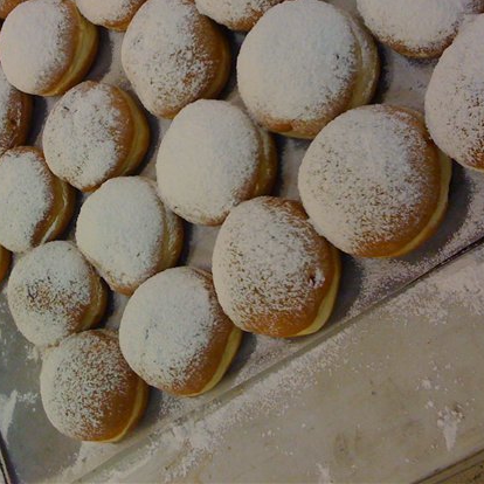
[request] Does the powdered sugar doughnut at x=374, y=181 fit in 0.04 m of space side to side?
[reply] No.
